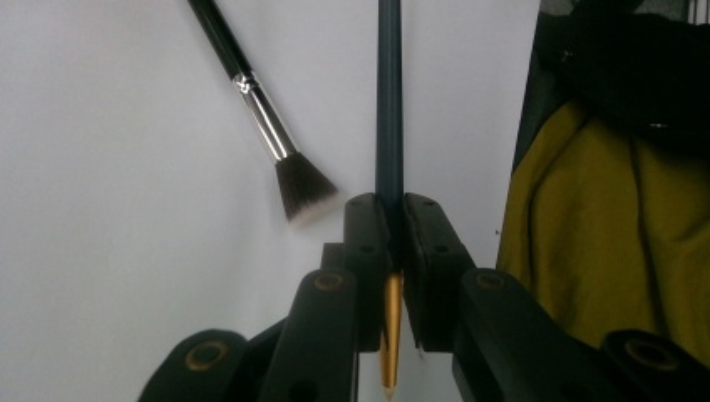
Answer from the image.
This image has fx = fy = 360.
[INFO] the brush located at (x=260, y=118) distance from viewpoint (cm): 16.9
